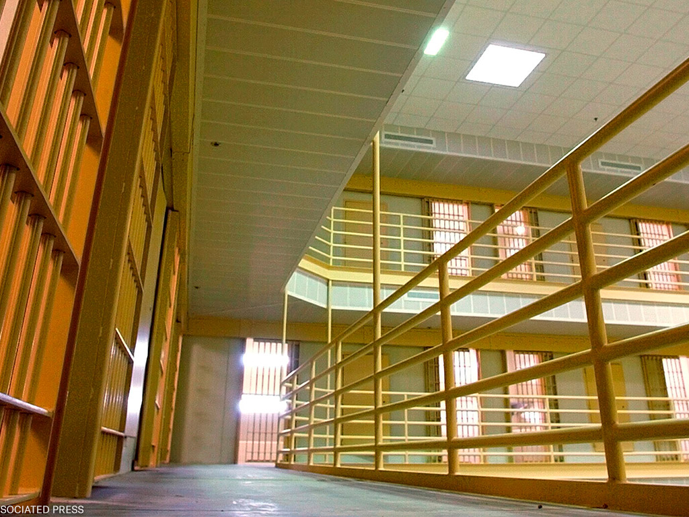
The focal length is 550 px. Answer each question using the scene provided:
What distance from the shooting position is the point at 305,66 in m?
3.57

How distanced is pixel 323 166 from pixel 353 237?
6.64 metres

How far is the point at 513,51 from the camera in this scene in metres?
8.42

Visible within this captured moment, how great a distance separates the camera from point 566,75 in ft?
29.3

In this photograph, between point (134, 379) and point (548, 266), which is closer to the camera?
point (134, 379)

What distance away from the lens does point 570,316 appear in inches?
387

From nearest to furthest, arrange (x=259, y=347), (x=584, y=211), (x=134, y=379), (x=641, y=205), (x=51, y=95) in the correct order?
(x=51, y=95) → (x=584, y=211) → (x=134, y=379) → (x=259, y=347) → (x=641, y=205)

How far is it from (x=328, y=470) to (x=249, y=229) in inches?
105

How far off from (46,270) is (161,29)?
1.28m

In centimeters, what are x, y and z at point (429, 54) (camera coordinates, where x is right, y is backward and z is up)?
(130, -835, 310)

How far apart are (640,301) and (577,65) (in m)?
4.34

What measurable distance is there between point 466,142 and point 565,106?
1.89m

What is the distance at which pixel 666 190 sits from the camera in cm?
1205

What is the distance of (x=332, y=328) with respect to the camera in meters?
10.9

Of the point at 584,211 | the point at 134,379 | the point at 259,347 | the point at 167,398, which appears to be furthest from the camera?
the point at 259,347

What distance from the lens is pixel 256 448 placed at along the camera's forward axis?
34.1 feet

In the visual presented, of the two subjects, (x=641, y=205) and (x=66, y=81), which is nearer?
(x=66, y=81)

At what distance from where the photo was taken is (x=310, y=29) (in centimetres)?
327

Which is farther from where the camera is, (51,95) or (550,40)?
(550,40)

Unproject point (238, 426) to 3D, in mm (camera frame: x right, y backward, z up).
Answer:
(-1973, -10175, -3123)

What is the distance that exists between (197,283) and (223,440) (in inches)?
142

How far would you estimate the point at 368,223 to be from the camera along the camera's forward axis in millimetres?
10691

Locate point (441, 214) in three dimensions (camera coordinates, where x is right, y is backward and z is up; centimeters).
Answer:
(210, -1193, 96)
